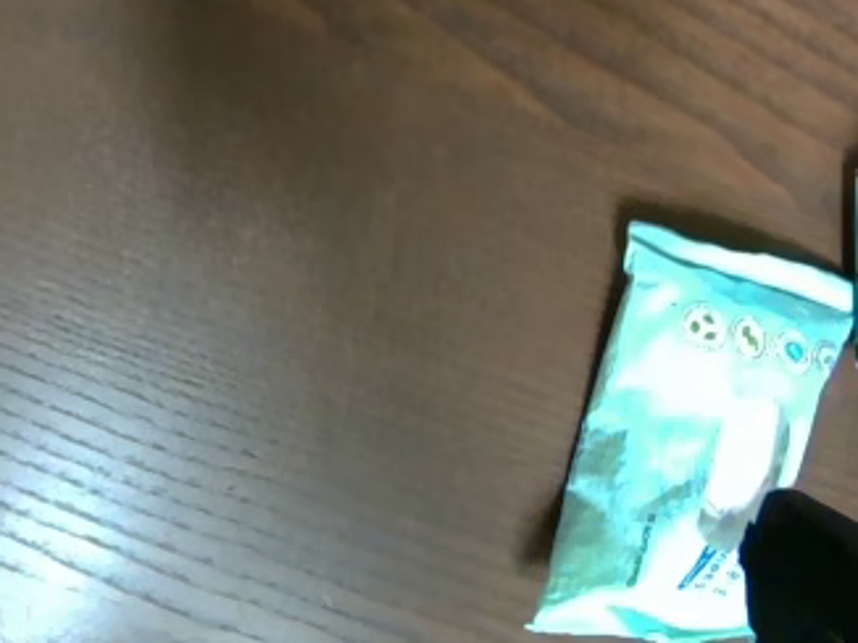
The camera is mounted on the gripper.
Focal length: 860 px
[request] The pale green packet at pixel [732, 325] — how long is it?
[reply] Estimated 11.6 centimetres.
